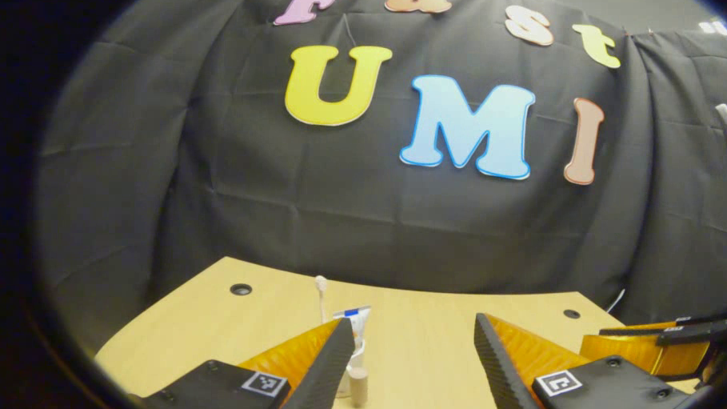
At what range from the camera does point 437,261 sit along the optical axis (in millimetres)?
772

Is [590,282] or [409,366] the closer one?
[409,366]

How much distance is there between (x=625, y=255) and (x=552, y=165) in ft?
1.969

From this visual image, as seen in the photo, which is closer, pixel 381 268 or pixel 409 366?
pixel 409 366

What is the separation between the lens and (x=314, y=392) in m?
0.074

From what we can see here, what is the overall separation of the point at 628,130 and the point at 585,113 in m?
0.254

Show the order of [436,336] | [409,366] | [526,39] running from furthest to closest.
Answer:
[526,39], [436,336], [409,366]

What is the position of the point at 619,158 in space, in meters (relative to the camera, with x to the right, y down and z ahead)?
(0.933, -0.209, 0.581)

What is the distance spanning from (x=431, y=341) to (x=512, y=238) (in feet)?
1.578

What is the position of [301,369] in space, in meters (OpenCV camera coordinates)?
(-0.031, 0.078, 0.087)

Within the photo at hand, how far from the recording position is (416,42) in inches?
29.26

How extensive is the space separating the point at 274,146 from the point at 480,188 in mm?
694

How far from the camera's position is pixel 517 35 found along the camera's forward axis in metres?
0.624

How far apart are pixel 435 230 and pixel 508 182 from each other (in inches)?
11.56

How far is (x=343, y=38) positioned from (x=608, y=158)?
1118mm

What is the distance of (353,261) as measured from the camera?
0.833m

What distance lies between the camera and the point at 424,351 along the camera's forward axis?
429 millimetres

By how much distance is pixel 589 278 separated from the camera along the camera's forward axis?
26.17 inches

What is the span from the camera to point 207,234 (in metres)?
0.882

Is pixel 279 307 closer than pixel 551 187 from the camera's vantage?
Yes

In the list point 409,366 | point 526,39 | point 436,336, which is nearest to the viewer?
point 409,366

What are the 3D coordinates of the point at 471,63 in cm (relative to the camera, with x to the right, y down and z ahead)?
(33.6, -55.2, 69.3)

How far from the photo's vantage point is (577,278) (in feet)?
2.228
